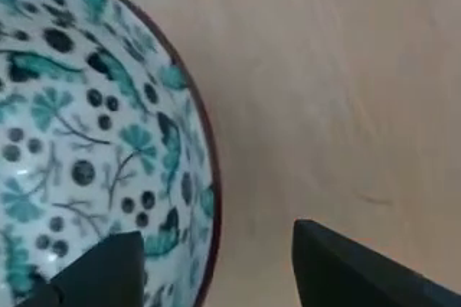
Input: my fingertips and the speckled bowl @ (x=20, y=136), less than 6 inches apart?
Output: yes
